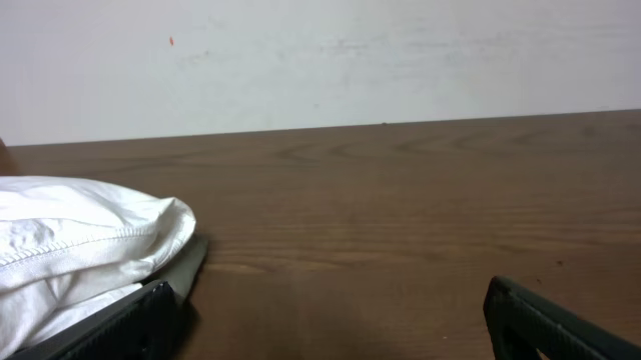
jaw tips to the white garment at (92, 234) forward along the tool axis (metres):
0.097
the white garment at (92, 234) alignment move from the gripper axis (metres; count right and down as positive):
(-0.145, 0.048)
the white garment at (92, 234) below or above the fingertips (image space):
above
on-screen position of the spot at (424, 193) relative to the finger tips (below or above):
above
